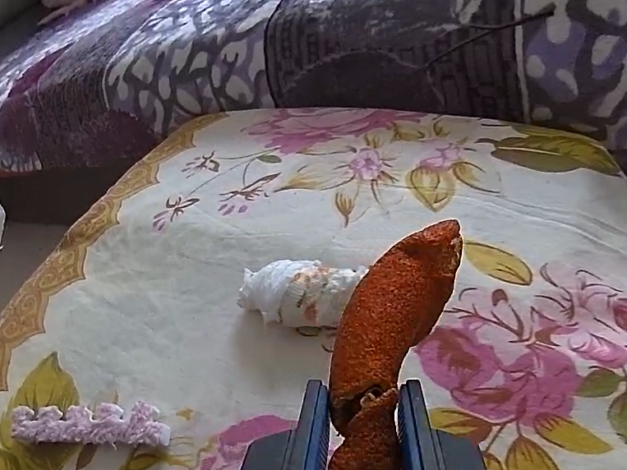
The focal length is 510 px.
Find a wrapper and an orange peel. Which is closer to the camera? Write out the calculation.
Wrapper: pixel (289, 296), depth ≈ 28.8 cm
Orange peel: pixel (388, 329), depth ≈ 11.9 cm
Comparison: 11.9 < 28.8
Closer to the camera: orange peel
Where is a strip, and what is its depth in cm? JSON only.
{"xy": [88, 423], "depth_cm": 27.8}
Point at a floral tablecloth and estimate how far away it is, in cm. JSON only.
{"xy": [614, 435], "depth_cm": 21.0}
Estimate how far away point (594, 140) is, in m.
0.38
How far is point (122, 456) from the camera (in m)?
0.27
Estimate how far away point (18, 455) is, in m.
0.29
